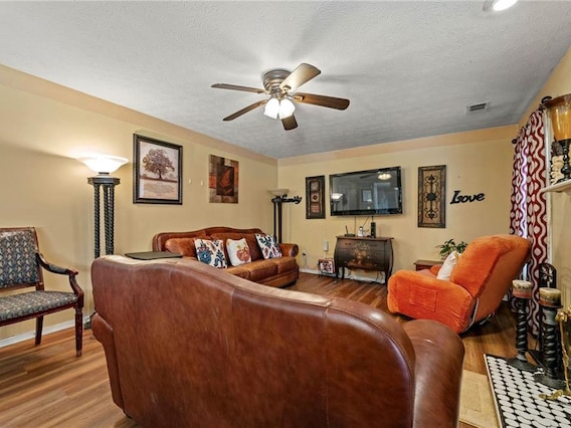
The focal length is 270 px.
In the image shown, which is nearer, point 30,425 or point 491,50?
point 30,425

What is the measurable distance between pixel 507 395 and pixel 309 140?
3.67m

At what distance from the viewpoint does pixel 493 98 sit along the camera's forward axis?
297cm

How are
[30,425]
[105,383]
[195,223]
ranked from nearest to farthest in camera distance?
[30,425] → [105,383] → [195,223]

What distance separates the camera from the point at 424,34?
6.27 feet

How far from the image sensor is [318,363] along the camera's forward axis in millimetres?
663

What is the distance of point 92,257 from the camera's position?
2.76m

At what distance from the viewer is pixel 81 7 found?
156 cm

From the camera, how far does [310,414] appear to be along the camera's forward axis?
0.69 meters

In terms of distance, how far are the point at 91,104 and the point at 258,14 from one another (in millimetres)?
2168

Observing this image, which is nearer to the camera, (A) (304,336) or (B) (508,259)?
(A) (304,336)

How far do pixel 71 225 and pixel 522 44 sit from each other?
412 centimetres

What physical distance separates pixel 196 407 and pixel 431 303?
7.60ft

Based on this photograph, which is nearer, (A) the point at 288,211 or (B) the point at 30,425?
(B) the point at 30,425

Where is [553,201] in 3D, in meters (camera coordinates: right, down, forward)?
(2.21, -0.10, 2.35)

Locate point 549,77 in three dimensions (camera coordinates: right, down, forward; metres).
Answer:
(2.32, -1.20, 2.50)

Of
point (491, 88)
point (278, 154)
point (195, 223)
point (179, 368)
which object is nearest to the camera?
point (179, 368)

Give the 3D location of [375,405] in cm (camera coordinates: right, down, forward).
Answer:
(20, 43, 61)

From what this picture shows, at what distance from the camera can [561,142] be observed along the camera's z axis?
1900 millimetres

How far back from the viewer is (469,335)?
2.61 metres

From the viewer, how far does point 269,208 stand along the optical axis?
5482mm

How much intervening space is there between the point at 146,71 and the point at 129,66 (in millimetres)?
132

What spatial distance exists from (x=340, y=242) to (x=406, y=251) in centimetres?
105
